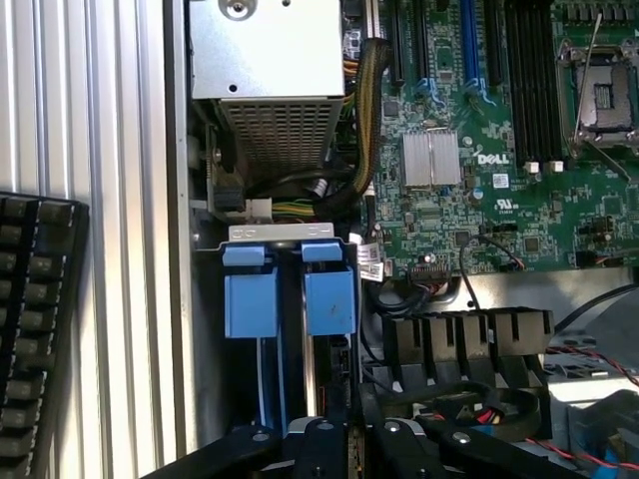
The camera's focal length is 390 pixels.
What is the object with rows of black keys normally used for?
It is used for typing text and commands into a computer.
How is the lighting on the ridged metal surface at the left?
Bright, with shiny reflections.
Find the distance between the black keyboard at (35,329) and the silver power supply box at (268,70). Roughly is fine. Don't use digits.
twenty-five centimetres
the depth at the point at (312,377)? Roughly is fine. Don't use digits.
seventeen centimetres
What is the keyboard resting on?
A ridged silver metal surface.
Tell me the distance from the viewpoint to the surface at (229,277). Roughly is fine. Don't use digits.
sixteen centimetres
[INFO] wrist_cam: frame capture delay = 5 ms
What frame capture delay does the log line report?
The log line reports a frame capture delay of 5 ms.
